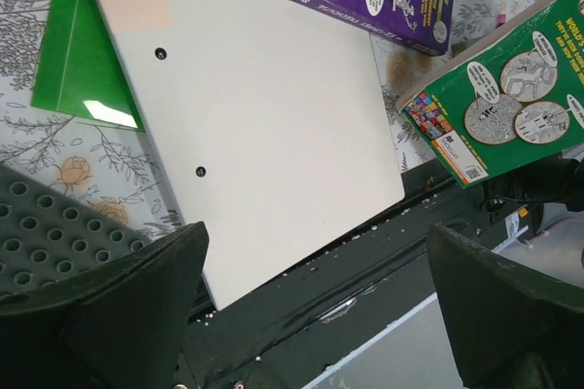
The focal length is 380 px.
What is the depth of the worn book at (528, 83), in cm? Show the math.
Real size ≈ 13.1 cm
Endpoints: (499, 27), (563, 149)
Size in pixels = √((563 − 499)² + (149 − 27)²) = 138 px
Distance from the camera = focal length × real size ÷ size in pixels = 380 × 13.1 ÷ 138 = 36.1 cm
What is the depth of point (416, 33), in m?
0.39
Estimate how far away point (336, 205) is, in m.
0.37
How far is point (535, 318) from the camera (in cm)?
7.4
